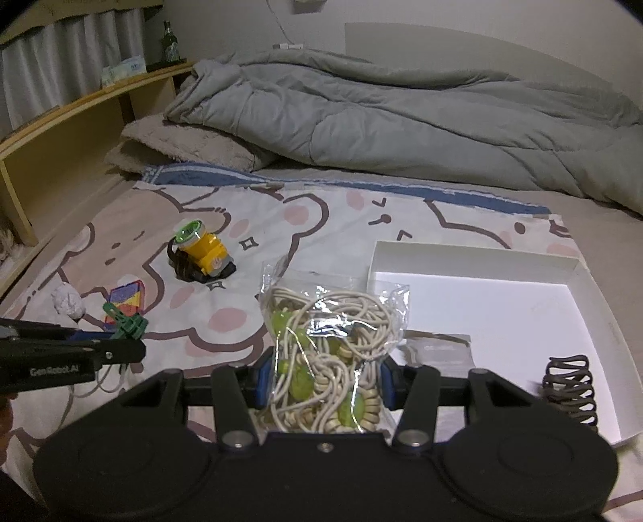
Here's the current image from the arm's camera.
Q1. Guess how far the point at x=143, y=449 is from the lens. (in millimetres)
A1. Roughly 45 mm from the viewpoint.

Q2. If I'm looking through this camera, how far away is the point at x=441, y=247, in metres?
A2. I'd estimate 0.362 m.

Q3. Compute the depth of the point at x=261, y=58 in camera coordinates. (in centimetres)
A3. That's 75.0 cm.

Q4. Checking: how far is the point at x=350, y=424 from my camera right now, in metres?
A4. I'd say 0.106 m.

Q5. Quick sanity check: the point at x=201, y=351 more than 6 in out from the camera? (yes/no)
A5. Yes

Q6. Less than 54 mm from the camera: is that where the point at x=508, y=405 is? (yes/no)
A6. No

